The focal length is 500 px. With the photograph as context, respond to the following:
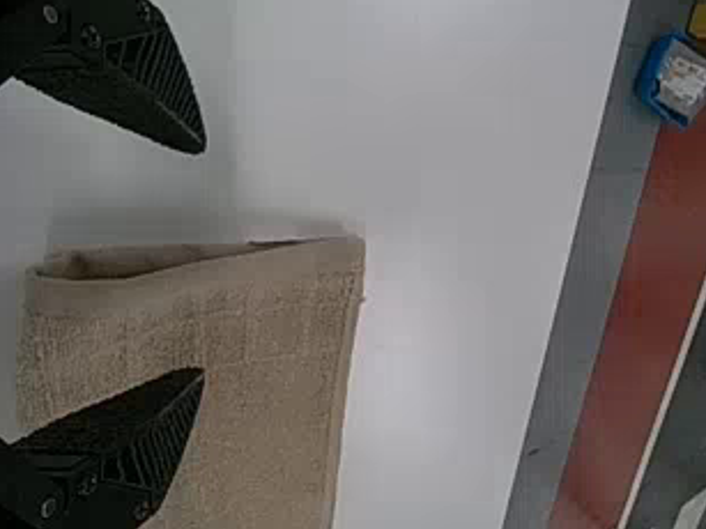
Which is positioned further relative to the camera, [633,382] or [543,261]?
[633,382]

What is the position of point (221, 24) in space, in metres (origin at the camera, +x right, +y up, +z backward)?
(-0.060, 0.110, -0.232)

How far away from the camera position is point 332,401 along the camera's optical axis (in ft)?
1.061

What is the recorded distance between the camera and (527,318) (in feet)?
1.331

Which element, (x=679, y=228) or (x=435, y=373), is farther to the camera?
(x=679, y=228)

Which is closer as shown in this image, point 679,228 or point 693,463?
point 679,228

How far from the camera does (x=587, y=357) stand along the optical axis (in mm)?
2079

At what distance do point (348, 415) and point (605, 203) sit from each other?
1716 millimetres

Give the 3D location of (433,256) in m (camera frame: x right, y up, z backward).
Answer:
(0.055, 0.006, -0.336)

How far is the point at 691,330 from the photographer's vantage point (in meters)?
2.571

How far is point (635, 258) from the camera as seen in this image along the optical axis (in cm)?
200.1

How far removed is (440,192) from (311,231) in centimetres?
9.1

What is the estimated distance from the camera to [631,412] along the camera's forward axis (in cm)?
253.1

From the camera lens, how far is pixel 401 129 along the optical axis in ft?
0.957

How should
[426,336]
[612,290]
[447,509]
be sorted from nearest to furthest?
[426,336] < [447,509] < [612,290]

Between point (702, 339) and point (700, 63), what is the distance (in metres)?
1.839

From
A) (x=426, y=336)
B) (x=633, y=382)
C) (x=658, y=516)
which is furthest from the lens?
(x=658, y=516)

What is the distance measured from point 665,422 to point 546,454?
4.016 feet

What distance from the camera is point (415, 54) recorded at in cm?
27.9

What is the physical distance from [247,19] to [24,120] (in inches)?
4.09

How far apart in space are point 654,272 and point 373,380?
2.231 metres

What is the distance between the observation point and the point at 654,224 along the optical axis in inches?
78.08

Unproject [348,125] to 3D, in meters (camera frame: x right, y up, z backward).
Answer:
(-0.002, 0.077, -0.276)
